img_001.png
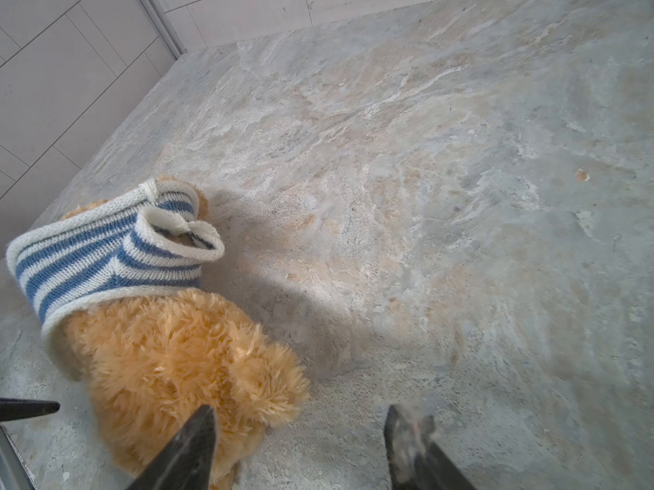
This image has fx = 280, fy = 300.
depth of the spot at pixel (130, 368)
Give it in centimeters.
13.5 cm
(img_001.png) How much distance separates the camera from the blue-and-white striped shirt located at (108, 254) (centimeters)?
16.2 cm
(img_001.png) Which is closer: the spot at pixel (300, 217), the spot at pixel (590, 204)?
the spot at pixel (590, 204)
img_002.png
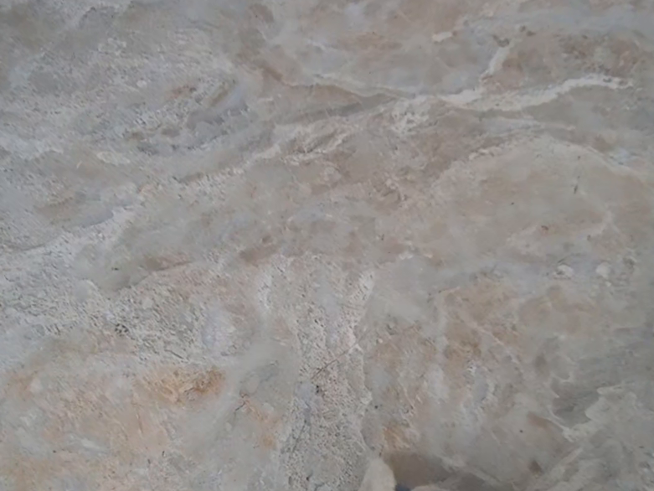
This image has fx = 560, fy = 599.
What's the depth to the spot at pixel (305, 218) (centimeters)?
26.9 cm
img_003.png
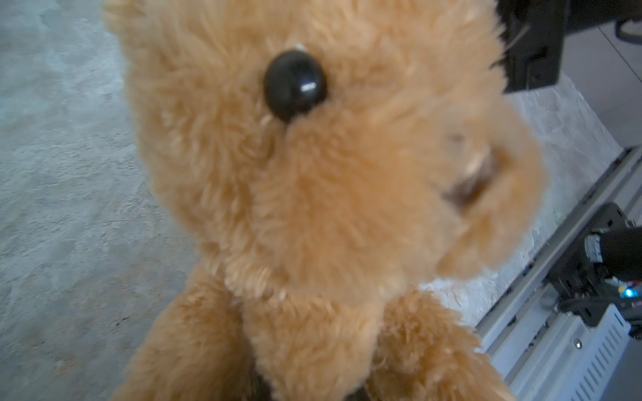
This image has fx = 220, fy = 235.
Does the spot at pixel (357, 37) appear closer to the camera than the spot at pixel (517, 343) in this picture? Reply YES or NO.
YES
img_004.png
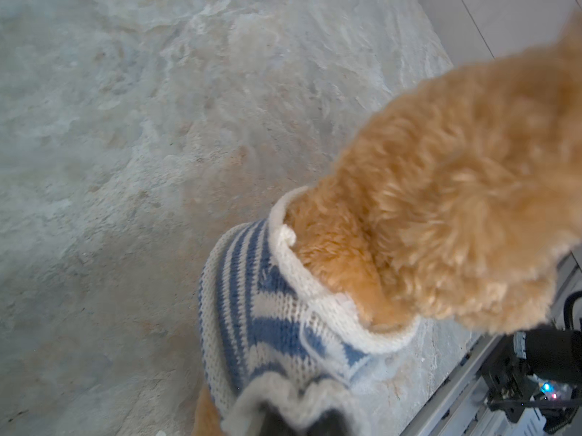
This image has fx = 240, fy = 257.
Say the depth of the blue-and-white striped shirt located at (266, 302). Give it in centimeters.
8.4 cm
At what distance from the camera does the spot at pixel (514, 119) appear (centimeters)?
5.9 cm
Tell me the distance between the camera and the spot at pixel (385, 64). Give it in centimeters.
43.9 cm
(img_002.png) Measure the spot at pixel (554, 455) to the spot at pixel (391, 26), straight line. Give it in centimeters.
22.4 cm
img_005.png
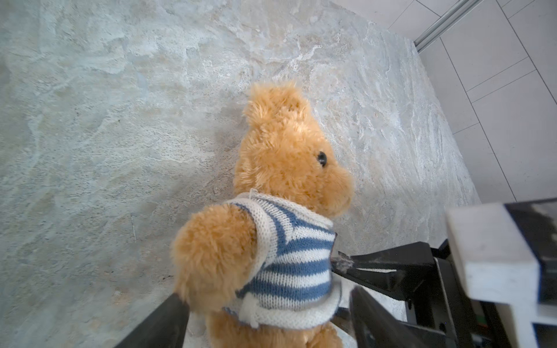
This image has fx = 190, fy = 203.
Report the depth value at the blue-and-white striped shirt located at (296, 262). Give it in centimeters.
13.3 cm
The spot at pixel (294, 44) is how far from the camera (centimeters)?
37.3 cm
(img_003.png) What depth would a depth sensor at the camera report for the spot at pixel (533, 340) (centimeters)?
25.4 cm
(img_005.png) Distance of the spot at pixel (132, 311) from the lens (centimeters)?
17.0 cm
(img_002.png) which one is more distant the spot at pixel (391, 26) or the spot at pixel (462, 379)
the spot at pixel (391, 26)
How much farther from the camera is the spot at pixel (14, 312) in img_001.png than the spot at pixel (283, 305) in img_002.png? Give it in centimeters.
10.4 cm
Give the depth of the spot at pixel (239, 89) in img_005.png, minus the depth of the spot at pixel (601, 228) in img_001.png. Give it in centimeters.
7.2 cm
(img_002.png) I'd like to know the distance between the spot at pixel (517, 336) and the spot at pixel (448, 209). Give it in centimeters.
6.5 cm
